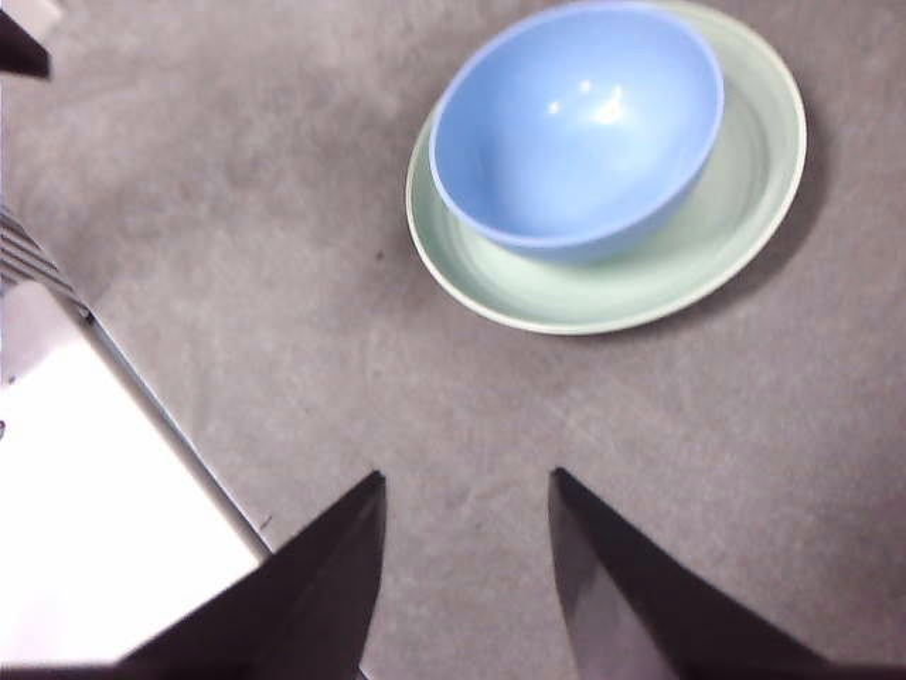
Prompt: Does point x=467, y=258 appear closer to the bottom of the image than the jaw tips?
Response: No

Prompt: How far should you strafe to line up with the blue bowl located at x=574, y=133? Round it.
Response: Right by 6 centimeters

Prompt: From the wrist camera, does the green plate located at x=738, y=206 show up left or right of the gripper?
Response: Right

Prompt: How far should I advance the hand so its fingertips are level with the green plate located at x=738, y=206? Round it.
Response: Roughly 20 centimeters

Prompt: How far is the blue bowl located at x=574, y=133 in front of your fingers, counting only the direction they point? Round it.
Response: Roughly 26 centimeters

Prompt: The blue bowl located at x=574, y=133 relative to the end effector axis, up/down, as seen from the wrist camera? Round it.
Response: Up by 5 centimeters

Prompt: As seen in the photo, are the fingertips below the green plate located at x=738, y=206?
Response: Yes

